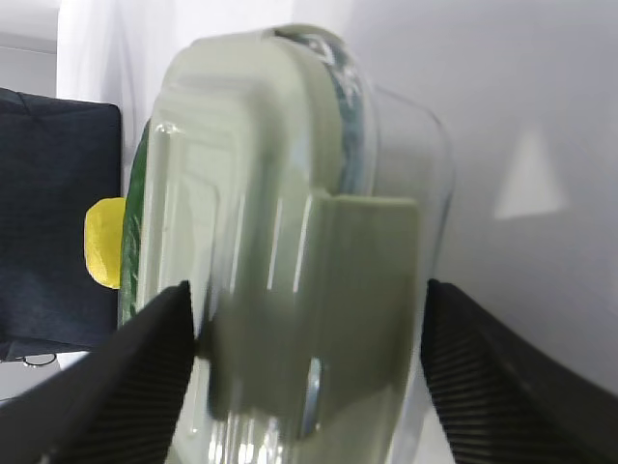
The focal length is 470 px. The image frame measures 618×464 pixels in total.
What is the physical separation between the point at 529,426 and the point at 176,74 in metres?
0.12

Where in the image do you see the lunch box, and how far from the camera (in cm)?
(291, 232), 8.9 cm

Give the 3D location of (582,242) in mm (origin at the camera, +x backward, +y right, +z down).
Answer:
(-103, 58, 6)

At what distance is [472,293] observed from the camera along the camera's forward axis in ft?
0.41

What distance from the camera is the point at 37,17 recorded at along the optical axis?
3.099 feet

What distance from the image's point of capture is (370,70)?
161mm

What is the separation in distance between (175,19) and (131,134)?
132 millimetres

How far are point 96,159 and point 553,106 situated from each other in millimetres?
402

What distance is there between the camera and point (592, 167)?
0.10 meters

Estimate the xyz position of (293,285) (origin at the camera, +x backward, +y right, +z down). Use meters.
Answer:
(-0.089, -0.003, 0.013)

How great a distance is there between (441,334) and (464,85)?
0.07 m

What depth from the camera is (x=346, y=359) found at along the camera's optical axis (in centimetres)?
9.4

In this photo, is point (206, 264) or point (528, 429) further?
point (206, 264)

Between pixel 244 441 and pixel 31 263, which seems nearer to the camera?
pixel 244 441

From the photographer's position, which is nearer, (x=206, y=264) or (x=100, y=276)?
(x=206, y=264)

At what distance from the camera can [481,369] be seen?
8.6 centimetres

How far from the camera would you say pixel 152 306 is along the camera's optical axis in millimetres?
102

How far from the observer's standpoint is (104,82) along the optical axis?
516 millimetres
